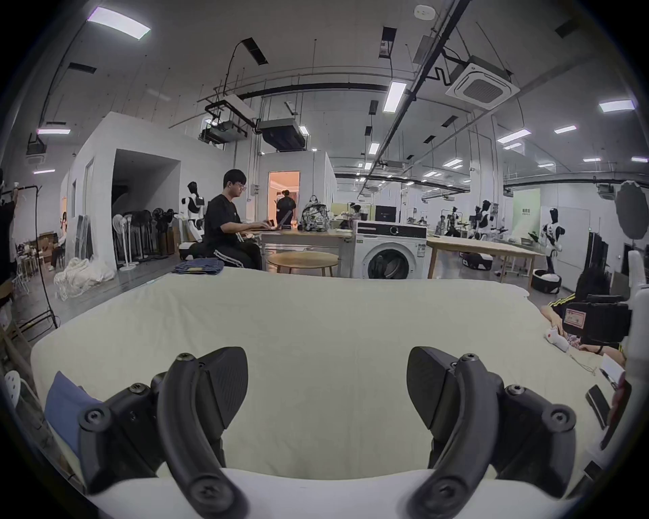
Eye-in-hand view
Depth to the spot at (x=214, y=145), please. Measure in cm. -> 498.9 centimetres
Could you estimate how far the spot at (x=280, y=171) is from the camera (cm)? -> 611.8 centimetres
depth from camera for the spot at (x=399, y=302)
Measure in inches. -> 28.5 inches
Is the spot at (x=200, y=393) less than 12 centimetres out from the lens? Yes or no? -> yes
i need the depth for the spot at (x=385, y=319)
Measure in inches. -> 23.6 inches
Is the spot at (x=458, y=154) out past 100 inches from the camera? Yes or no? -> yes
